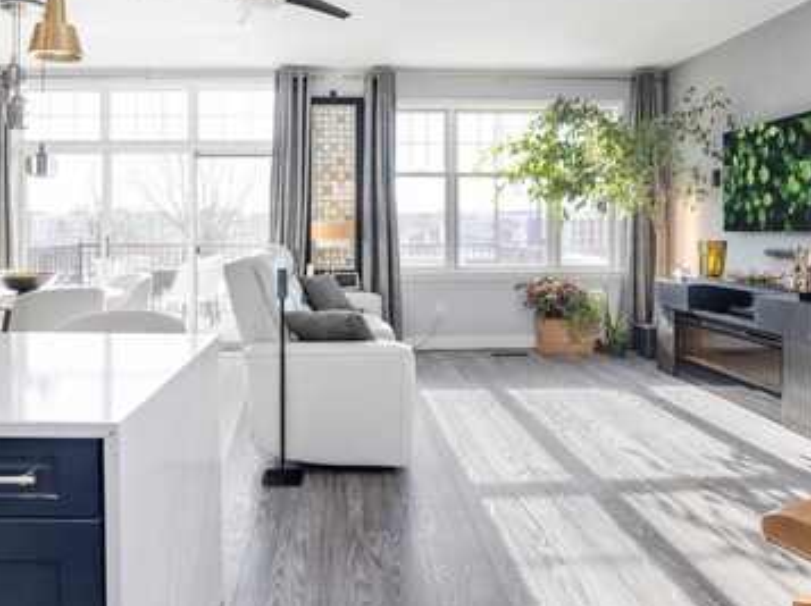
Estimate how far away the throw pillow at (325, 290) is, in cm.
423.6
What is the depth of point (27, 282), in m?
3.96
